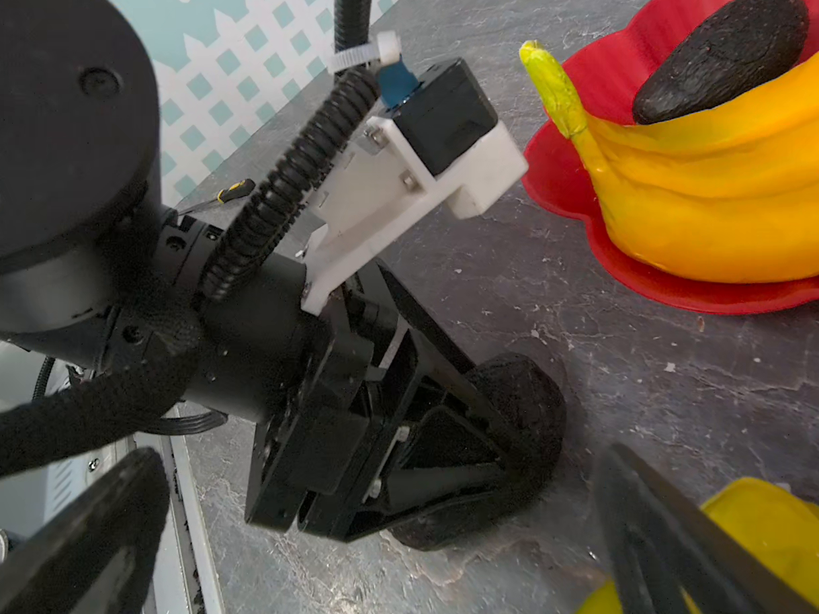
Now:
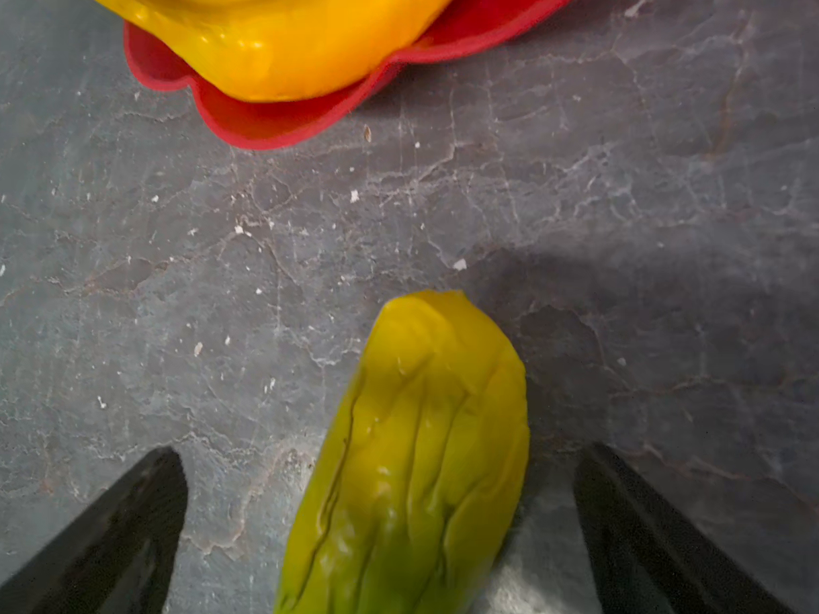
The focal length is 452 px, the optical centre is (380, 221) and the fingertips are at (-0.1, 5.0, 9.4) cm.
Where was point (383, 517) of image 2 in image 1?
out of view
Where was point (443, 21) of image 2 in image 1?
out of view
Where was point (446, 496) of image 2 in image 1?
out of view
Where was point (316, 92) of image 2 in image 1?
[687, 275]
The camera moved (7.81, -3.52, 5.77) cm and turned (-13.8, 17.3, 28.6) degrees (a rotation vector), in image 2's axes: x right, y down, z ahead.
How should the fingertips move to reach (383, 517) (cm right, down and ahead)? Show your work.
Same point in image 1: out of view, so can't triangulate
Estimated depth ~ 10.3 cm
Right of the camera ~ 0.1 cm
Down from the camera ~ 6.3 cm
From the fingertips = (right, down, depth) - fingertips = (0.1, 6.3, 10.3) - (-0.1, 5.0, 9.4) = (0.2, 1.3, 0.9) cm
Is that point where the fingertips would close? maybe
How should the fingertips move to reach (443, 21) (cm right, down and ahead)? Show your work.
Same point in image 1: out of view, so can't triangulate
Estimated depth ~ 16.0 cm
Right of the camera ~ 2.2 cm
Down from the camera ~ -6.6 cm
From the fingertips = (right, down, depth) - fingertips = (2.2, -6.6, 16.0) - (-0.1, 5.0, 9.4) = (2.3, -11.6, 6.6) cm
Is that point where the fingertips would close? no
